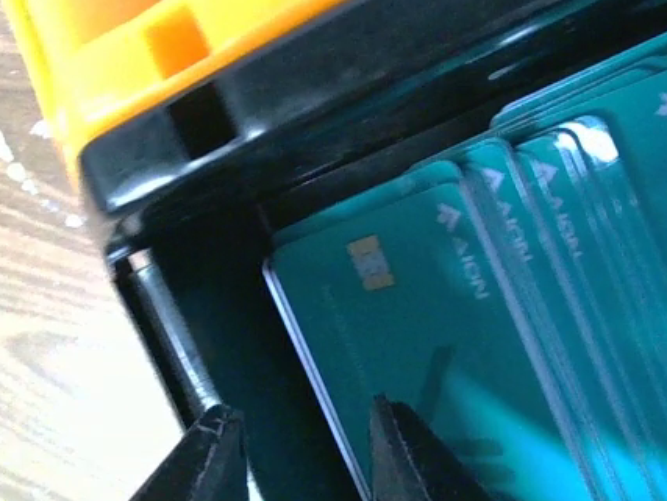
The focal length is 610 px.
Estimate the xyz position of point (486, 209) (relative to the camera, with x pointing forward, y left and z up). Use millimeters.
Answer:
(111, -27, 7)

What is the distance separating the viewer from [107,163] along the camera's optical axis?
7.0 cm

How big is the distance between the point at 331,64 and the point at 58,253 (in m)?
0.14

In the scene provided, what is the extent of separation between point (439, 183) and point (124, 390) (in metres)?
0.11

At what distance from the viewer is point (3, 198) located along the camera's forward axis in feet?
0.57

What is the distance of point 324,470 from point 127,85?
96 mm

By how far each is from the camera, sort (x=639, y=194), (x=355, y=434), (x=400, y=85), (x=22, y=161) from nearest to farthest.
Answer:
(x=400, y=85), (x=639, y=194), (x=355, y=434), (x=22, y=161)

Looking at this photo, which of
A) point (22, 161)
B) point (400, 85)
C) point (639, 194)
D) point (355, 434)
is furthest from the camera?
point (22, 161)

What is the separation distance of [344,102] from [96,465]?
15.9 cm

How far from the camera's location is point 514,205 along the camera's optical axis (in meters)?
0.11

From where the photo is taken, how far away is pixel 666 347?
10.8 centimetres

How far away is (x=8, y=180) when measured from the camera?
0.17 meters

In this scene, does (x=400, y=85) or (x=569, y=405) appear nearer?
(x=400, y=85)

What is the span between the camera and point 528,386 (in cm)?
11.4

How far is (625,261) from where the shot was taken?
10.8 cm

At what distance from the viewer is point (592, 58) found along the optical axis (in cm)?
11.1

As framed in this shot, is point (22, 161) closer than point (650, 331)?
No

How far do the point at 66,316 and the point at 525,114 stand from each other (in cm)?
13.5

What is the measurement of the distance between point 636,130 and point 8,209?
0.530 feet

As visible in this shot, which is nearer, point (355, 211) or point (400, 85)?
point (400, 85)

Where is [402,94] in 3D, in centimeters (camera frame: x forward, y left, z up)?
(6.8, -0.8, 1.7)

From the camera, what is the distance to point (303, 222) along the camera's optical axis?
12.6cm

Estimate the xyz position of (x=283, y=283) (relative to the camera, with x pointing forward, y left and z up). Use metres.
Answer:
(0.128, 0.011, -0.007)
